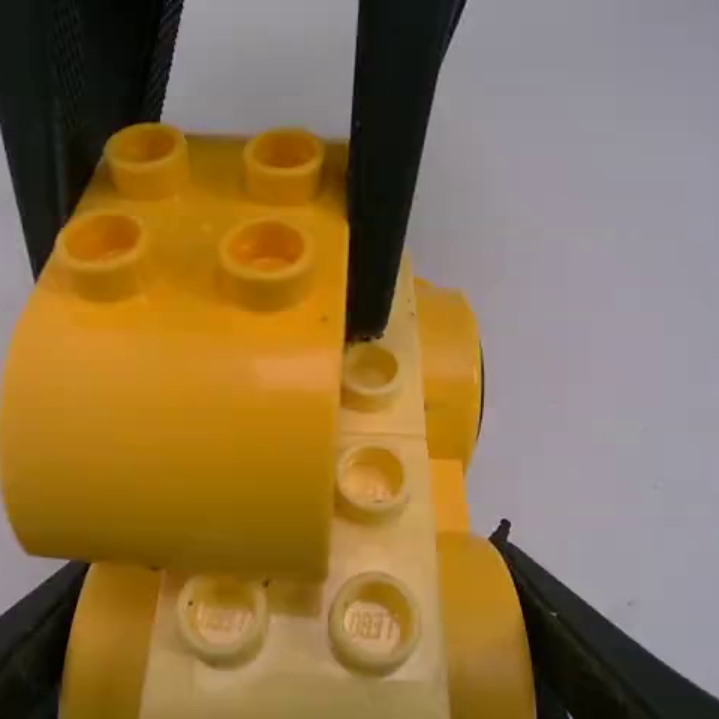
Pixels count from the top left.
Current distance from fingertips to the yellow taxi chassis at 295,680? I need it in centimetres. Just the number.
3.7
